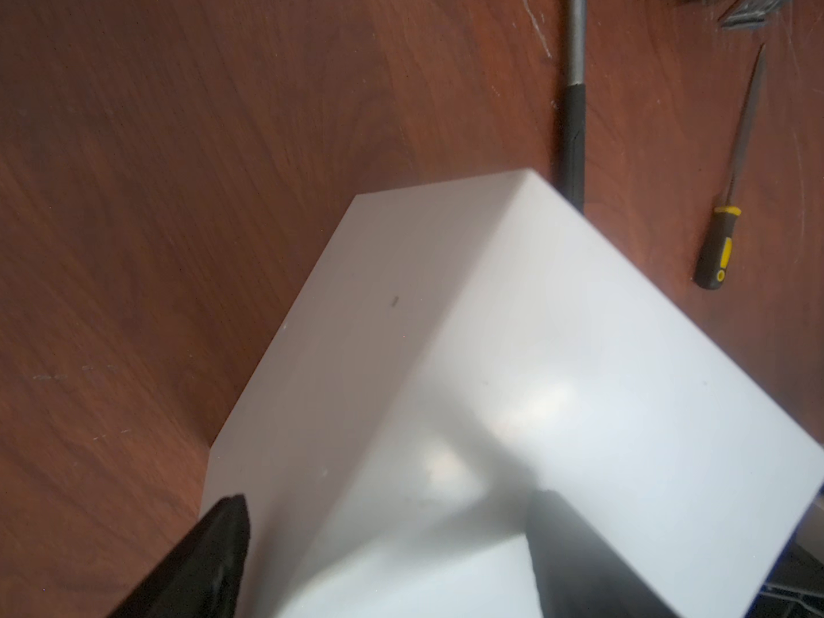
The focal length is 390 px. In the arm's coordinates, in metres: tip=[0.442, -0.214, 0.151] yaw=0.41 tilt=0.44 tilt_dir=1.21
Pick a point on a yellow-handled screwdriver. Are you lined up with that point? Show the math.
Yellow-handled screwdriver: pixel (710, 273)
Going straight down, the gripper lands at: (392, 500)
Gap right in the picture ~ 0.309 m
Gap up in the picture ~ 0.022 m
Picture right, in the arm's axes = (cos(yaw), sin(yaw)) = (cos(0.41), sin(0.41)) = (0.917, 0.399)
Picture up, in the arm's axes = (-sin(yaw), cos(yaw)) = (-0.399, 0.917)
Move = gap right * picture right + gap up * picture up = 0.309 * (0.917, 0.399) + 0.022 * (-0.399, 0.917) = (0.275, 0.143) m
New position = tip + move = (0.442, -0.214) + (0.275, 0.143) = (0.717, -0.071) m
Length of the move = sqrt(0.275**2 + 0.143**2) = 0.310 m
Lined up (within 0.02 m)? 0.310 >= 0.02, so no
